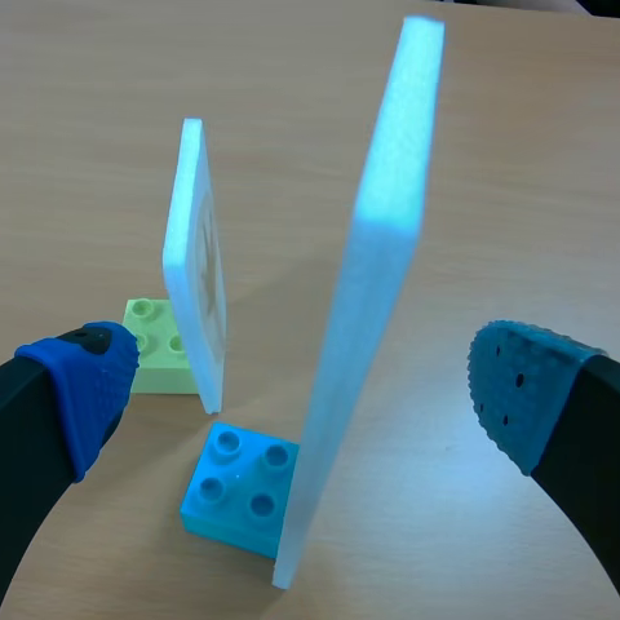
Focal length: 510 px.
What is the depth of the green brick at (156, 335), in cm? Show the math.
True size: about 3.5 cm
Opposite edges: (152, 300), (164, 392)
Apparent size = sqrt((164 - 152)^2 + (392 - 300)^2) = 93 px
Distance from the camera = focal length * true size / apparent size = 510 * 3.5 / 93 = 19.2 cm
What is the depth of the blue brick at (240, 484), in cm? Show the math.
True size: about 3.6 cm
Opposite edges: (224, 543), (256, 431)
Apparent size = sqrt((256 - 224)^2 + (543 - 431)^2) = 116 px
Distance from the camera = focal length * true size / apparent size = 510 * 3.6 / 116 = 15.8 cm
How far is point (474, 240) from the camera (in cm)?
25.5
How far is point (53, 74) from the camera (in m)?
0.334
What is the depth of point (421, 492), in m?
0.178
